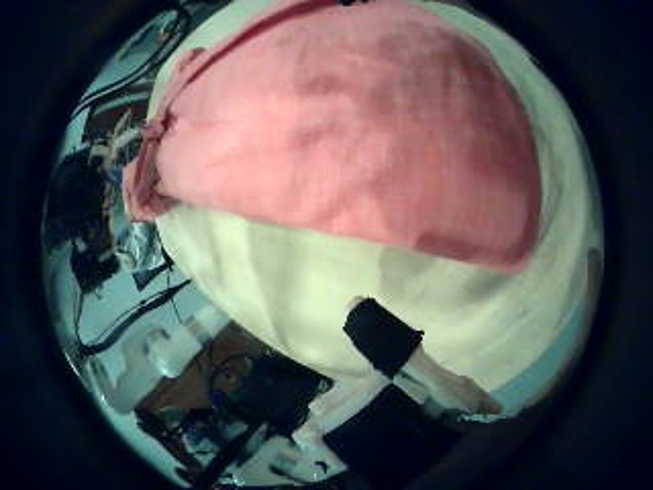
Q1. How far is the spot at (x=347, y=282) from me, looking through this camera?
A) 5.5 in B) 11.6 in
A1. A) 5.5 in

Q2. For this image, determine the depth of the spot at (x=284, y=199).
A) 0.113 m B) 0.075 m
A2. A) 0.113 m

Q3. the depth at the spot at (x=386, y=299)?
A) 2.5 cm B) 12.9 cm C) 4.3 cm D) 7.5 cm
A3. B) 12.9 cm

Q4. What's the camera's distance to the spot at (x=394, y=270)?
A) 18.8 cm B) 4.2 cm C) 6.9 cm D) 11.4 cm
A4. D) 11.4 cm

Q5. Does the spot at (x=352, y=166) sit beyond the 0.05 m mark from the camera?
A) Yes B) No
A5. A) Yes

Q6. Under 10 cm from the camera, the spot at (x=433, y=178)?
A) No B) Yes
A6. B) Yes

